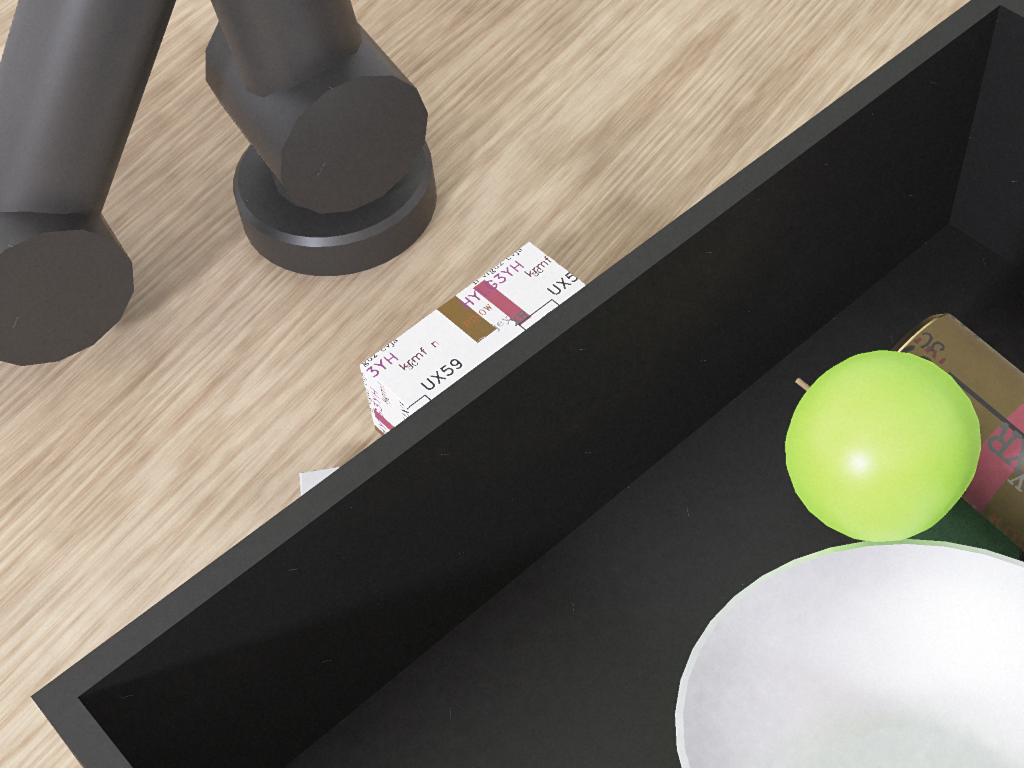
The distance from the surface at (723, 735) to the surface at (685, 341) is 23cm.
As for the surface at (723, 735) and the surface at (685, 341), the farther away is the surface at (685, 341).
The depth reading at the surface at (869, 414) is 61cm.
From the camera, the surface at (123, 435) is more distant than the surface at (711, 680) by 26cm.
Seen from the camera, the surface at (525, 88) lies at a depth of 103cm.
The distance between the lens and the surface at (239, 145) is 102cm.
